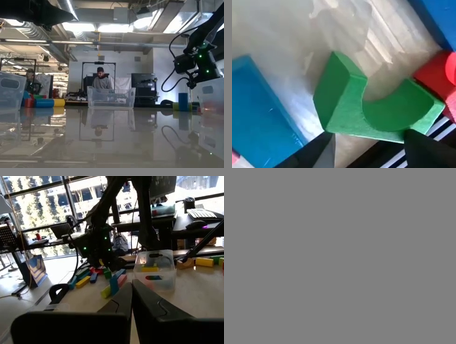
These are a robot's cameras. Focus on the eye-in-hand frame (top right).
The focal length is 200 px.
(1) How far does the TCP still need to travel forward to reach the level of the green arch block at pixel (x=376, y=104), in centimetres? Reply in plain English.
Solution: The forward offset of the green arch block at pixel (x=376, y=104) from the gripper's fingertips along the tool axis is 1.7 cm.
